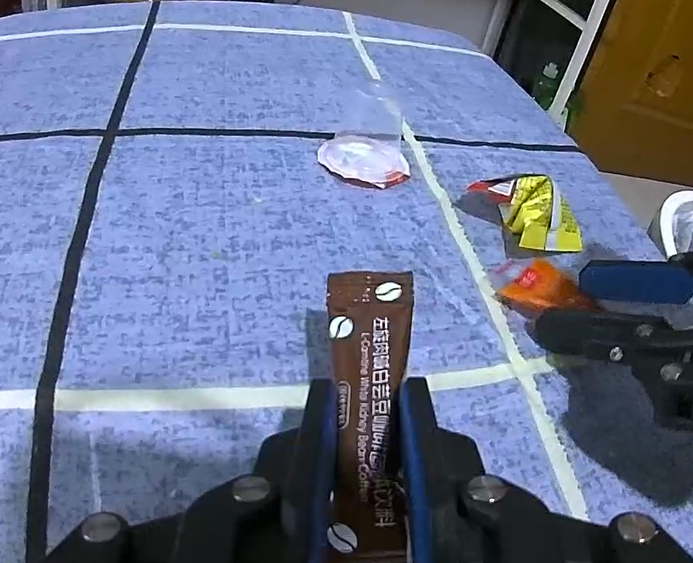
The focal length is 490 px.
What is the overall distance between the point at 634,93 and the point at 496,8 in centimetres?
44.4

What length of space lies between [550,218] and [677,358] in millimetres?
102

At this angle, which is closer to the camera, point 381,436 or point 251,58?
point 381,436

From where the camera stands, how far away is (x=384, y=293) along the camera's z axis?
0.143 meters

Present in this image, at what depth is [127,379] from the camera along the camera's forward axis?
144 mm

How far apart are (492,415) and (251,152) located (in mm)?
164

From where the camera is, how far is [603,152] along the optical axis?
1.129 metres

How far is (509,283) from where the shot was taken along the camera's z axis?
207mm

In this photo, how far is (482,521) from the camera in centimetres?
7.0

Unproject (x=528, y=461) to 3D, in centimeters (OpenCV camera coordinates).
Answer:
(6.0, 6.1, 15.0)

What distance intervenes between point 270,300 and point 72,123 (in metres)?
0.159

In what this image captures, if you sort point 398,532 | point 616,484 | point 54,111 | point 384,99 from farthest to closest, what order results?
point 384,99, point 54,111, point 616,484, point 398,532

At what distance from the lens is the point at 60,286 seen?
6.34 inches

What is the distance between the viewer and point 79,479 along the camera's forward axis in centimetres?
11.9

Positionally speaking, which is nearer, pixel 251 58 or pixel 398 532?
pixel 398 532

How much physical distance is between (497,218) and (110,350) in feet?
0.610

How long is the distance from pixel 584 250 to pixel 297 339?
16.0 centimetres

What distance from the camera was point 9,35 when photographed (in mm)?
293

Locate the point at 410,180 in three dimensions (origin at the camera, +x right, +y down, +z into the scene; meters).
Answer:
(0.032, -0.051, 0.245)

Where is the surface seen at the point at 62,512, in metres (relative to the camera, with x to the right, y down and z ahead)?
(-0.080, 0.065, 0.111)

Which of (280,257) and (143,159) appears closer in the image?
(280,257)

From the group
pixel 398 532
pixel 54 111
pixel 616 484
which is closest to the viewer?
pixel 398 532

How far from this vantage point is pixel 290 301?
0.179 meters
